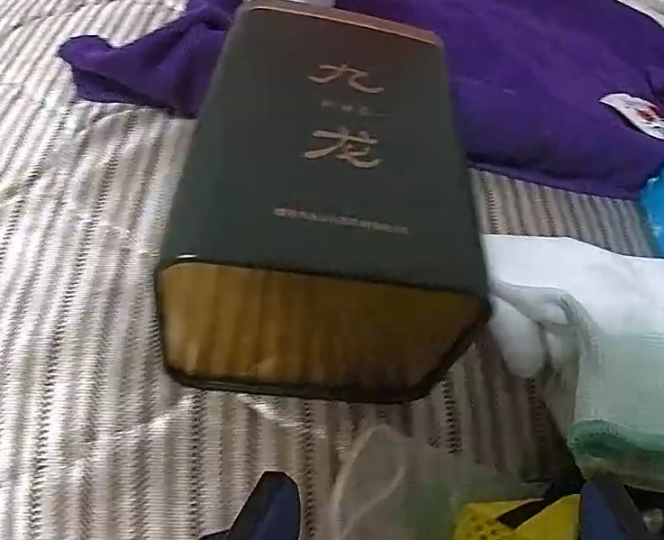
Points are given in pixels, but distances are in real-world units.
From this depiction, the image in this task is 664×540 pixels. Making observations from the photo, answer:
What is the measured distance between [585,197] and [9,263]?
25.7cm

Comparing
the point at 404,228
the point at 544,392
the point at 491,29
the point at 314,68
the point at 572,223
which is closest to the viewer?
the point at 404,228

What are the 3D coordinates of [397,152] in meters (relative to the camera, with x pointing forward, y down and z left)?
(0.142, -0.031, -0.016)

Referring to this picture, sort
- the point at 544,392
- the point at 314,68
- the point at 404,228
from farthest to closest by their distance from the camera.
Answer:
the point at 544,392
the point at 314,68
the point at 404,228

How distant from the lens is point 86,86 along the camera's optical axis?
0.22 metres

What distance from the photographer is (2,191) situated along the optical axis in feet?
0.61

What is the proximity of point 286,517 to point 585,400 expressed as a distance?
0.264 ft

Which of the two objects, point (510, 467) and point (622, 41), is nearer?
point (510, 467)

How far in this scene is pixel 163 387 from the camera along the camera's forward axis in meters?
0.16

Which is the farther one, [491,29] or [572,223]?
[491,29]

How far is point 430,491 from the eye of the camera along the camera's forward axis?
6.07 inches

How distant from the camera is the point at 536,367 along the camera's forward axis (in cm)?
17.9

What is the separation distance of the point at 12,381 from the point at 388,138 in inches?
5.17

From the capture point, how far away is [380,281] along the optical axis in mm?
118

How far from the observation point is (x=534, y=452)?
0.554ft

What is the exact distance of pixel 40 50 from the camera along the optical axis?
23.8 centimetres

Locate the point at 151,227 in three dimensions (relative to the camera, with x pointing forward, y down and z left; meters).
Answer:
(0.191, -0.016, 0.065)

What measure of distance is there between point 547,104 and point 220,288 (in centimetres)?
17.8

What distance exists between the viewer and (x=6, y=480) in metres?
0.13

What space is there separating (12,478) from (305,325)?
0.319ft

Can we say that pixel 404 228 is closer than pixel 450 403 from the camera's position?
Yes

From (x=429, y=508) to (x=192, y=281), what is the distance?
9.5 cm

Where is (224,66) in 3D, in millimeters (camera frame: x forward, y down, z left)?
(154, -60, 33)
